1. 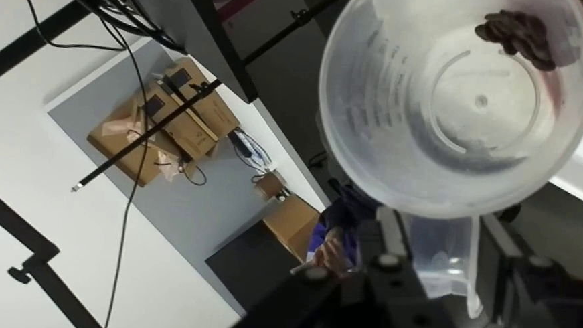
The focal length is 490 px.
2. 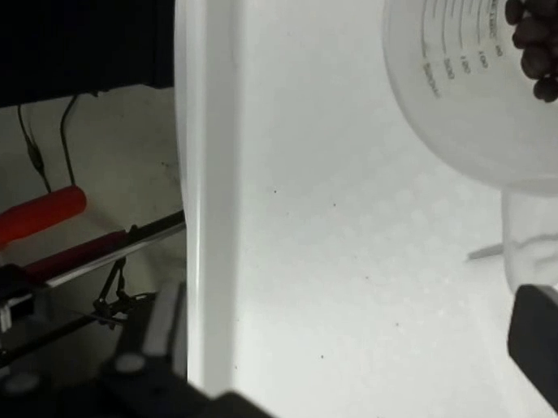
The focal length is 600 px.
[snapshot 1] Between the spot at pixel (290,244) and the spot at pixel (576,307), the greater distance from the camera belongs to the spot at pixel (290,244).
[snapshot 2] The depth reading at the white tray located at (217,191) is one foot.
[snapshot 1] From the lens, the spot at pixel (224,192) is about eight feet away.
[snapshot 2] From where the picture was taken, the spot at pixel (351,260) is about one foot away.
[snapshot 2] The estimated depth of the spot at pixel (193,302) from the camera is one foot.
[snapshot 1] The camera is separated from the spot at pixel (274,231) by seven feet.
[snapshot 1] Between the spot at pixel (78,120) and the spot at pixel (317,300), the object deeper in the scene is the spot at pixel (78,120).
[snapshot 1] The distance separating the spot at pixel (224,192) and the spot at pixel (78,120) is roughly two feet.
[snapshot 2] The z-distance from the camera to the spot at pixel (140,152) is five feet.
